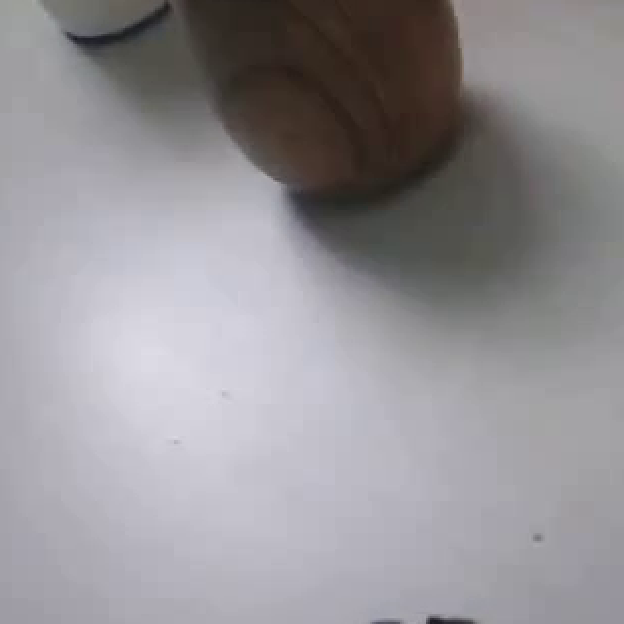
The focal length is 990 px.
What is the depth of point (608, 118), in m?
0.299
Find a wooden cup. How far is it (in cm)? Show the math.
Location: (336, 79)
Edge pixels: (211, 89), (459, 89)
Apparent size = 459 - 211 = 248 px
True size: about 6.9 cm
Distance = focal length * true size / apparent size = 990 * 6.9 / 248 = 27.5 cm
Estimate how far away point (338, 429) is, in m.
0.264
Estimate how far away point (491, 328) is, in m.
0.269
